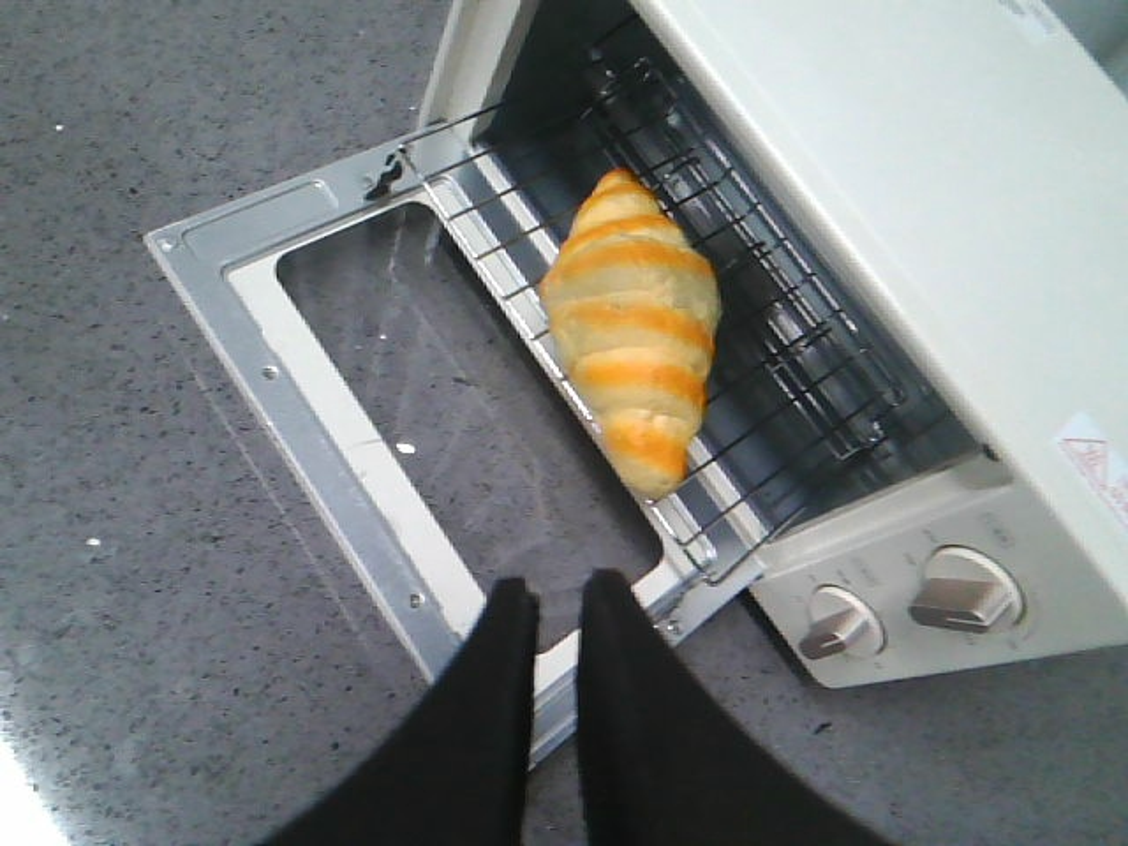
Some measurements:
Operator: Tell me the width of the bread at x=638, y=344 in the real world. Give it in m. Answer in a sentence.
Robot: The real width of the bread at x=638, y=344 is roughly 0.076 m.
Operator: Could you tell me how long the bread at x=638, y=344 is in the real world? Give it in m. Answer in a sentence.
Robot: The longest measurement of the bread at x=638, y=344 is around 0.119 m.
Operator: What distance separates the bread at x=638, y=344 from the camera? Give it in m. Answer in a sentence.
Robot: In this image, the depth of the bread at x=638, y=344 is roughly 0.356 m.
